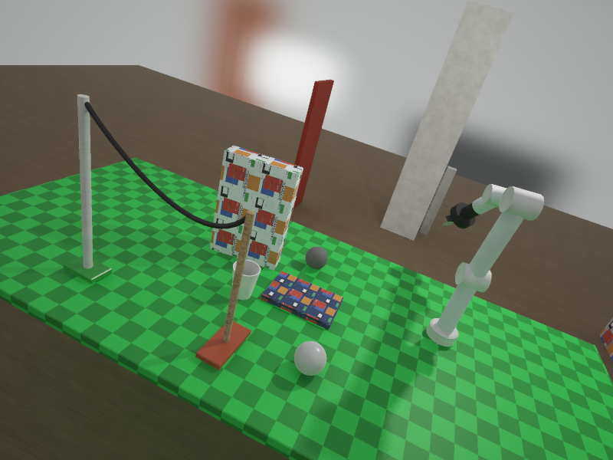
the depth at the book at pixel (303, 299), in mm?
The camera is 972 millimeters from the book at pixel (303, 299).
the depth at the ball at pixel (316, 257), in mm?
The camera is 1092 millimeters from the ball at pixel (316, 257).
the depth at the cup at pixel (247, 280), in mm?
The camera is 898 millimeters from the cup at pixel (247, 280).
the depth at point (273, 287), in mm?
The camera is 985 millimeters from point (273, 287).
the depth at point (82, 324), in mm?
The camera is 758 millimeters from point (82, 324).
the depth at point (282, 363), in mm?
The camera is 796 millimeters from point (282, 363).
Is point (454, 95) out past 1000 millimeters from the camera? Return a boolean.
true
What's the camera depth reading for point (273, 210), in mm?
994 millimeters.
